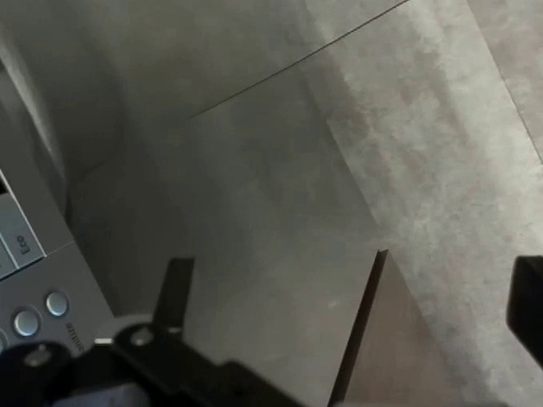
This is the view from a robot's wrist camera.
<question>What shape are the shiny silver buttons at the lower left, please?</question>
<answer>Round</answer>
<question>Camera distance of the spot at pixel (25, 127) in inches?</question>
<answer>10</answer>
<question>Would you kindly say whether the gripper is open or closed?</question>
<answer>The gripper is open.</answer>
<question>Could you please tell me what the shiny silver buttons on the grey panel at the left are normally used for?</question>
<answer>They are normally pressed to choose settings or operate the appliance.</answer>
<question>camera to the spot at pixel (147, 72) distance pls
I need it in inches.</question>
<answer>39</answer>
<question>Estimate depth: the spot at pixel (56, 303). I need it in inches.</question>
<answer>9</answer>
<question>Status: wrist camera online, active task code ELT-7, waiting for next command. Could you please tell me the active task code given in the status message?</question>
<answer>ELT-7</answer>
